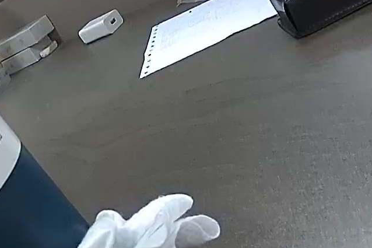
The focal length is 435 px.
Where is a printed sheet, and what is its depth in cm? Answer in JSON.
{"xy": [203, 25], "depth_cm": 38.4}
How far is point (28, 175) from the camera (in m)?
0.143
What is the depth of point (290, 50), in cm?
26.1
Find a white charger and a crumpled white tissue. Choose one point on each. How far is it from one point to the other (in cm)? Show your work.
White charger: pixel (102, 26), depth ≈ 55.0 cm
Crumpled white tissue: pixel (157, 224), depth ≈ 12.9 cm
Gap in the image plane ≈ 19.6 cm
Depth gap = 55.0 - 12.9 = 42.1 cm
Distance = √(gap in the image plane² + depth gap²) = √(19.6² + 42.1²) = 46.4 cm
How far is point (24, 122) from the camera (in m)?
0.456
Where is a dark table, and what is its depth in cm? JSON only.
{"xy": [331, 177], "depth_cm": 16.3}
